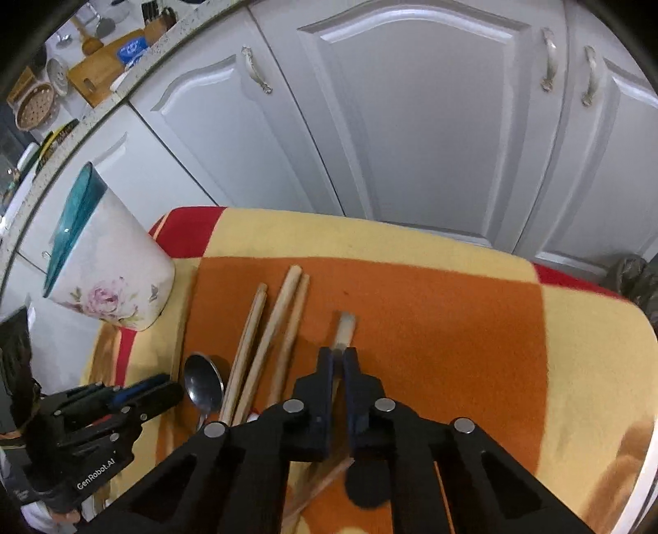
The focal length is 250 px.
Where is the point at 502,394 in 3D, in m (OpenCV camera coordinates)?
(0.087, 0.052, 0.099)

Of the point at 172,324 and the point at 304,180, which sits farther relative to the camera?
the point at 304,180

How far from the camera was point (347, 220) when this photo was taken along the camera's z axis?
17.7cm

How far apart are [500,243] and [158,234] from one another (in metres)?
0.679

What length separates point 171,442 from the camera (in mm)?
141

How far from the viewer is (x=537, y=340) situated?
4.01 inches

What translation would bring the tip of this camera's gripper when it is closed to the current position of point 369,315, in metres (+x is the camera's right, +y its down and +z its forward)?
(0.020, -0.023, 0.012)

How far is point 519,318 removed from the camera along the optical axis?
11.1 centimetres

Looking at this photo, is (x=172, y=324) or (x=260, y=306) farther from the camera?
(x=172, y=324)

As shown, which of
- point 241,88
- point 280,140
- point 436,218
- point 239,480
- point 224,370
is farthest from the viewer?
point 436,218

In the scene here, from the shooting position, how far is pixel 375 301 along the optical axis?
14.3 centimetres

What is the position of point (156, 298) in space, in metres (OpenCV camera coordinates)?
(-0.162, 0.006, 0.195)

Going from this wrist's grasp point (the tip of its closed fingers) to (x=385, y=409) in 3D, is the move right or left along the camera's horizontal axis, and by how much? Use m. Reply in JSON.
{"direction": "right", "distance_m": 0.017}

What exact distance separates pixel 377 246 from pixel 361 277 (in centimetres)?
2.4

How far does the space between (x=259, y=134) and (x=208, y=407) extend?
51.7 centimetres

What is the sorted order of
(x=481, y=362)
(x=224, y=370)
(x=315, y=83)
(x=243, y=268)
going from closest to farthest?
(x=481, y=362) < (x=224, y=370) < (x=243, y=268) < (x=315, y=83)

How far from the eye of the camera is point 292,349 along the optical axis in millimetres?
146

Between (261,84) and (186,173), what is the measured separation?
44.8 cm

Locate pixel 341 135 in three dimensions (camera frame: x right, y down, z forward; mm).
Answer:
(19, -288, 405)

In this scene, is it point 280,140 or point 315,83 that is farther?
point 280,140

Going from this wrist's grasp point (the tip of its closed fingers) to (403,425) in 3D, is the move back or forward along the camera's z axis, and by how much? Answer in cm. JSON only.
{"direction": "back", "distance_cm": 5.9}

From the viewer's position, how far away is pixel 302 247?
178mm

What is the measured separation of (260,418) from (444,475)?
0.065 metres

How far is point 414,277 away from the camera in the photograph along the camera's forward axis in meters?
0.142

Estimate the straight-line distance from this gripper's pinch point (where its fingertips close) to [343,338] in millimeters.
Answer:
15

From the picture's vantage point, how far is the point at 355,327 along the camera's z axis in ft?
0.460

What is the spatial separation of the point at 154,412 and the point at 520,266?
25.5 centimetres
